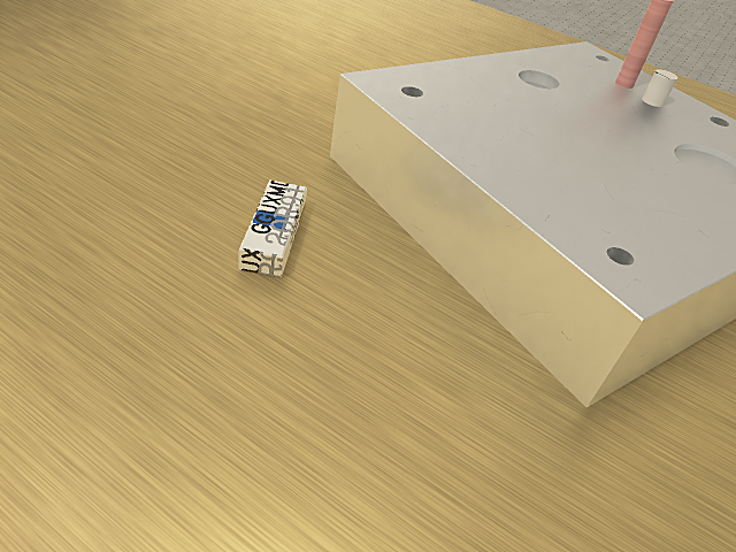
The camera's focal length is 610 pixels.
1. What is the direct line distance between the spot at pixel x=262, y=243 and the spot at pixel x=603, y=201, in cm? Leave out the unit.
15.7
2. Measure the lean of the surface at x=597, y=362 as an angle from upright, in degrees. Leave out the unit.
0
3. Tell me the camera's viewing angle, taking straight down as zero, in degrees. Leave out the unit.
49
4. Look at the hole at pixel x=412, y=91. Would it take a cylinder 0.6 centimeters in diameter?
yes
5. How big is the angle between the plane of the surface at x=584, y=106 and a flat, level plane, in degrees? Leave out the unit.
0
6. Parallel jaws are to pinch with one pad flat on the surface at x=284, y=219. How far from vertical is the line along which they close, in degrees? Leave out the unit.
0
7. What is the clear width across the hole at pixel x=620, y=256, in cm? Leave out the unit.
1.1
